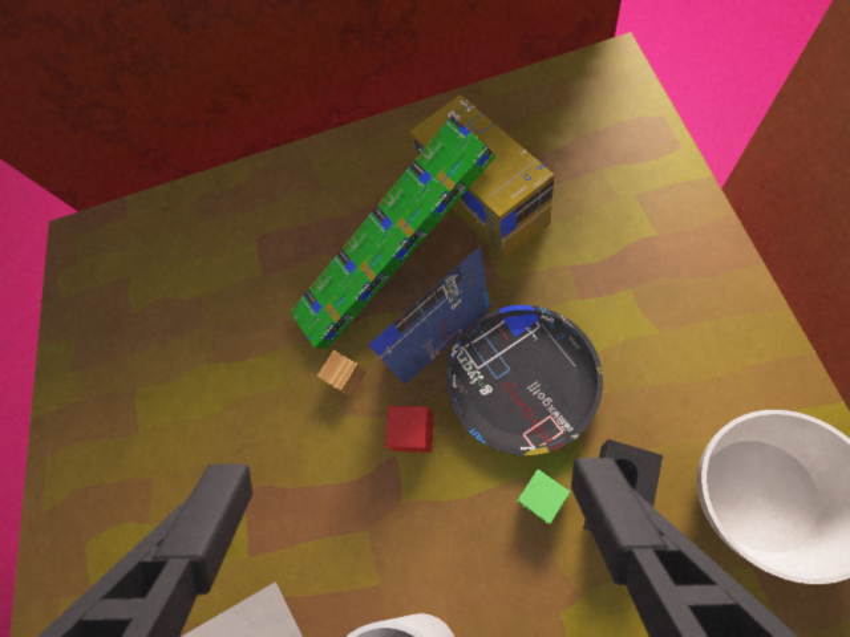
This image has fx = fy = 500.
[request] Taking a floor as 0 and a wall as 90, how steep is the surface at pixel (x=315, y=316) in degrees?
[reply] about 22°
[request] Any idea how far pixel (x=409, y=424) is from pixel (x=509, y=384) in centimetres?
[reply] about 9.6 cm
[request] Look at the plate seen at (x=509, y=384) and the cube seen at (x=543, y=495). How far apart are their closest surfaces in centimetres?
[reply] about 1.2 cm
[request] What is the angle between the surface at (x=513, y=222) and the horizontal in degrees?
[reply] about 90°
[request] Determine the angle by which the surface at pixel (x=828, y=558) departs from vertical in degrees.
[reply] about 14°
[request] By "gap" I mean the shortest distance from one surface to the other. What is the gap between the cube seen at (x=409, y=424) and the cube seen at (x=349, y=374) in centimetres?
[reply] about 4.8 cm
